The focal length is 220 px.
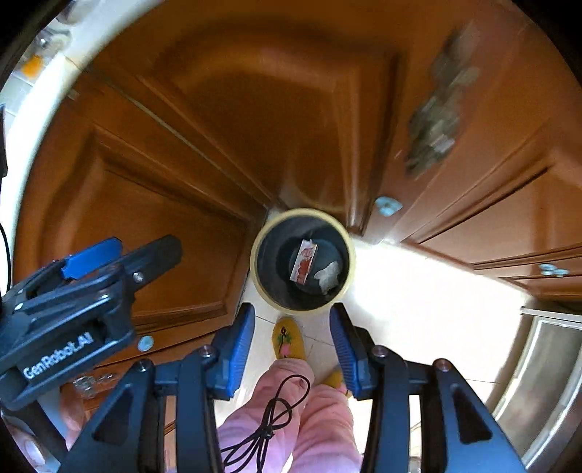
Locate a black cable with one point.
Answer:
(269, 426)

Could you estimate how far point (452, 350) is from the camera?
1.778 ft

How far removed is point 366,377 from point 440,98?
12.8 centimetres

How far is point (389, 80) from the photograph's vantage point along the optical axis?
7.9 cm

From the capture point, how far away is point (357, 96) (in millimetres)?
103

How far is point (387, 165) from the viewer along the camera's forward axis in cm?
16.3

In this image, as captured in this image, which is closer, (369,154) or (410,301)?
(369,154)

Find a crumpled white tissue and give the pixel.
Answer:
(328, 274)

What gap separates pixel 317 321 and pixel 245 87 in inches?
27.03

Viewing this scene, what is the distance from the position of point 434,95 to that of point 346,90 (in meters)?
0.052

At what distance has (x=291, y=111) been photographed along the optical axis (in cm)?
14.5

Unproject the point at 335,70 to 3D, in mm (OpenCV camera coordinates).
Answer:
(23, -96, 88)

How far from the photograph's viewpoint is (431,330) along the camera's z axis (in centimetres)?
57.3

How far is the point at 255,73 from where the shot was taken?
0.108 m

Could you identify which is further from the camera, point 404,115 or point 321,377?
point 321,377

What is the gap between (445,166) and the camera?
0.394ft

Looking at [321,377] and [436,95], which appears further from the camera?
[321,377]

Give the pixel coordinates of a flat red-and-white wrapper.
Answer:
[303,260]

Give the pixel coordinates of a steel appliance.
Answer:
[546, 381]

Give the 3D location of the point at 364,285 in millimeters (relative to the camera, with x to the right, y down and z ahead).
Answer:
(221, 107, 644)

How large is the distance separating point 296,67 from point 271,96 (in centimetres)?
4.3
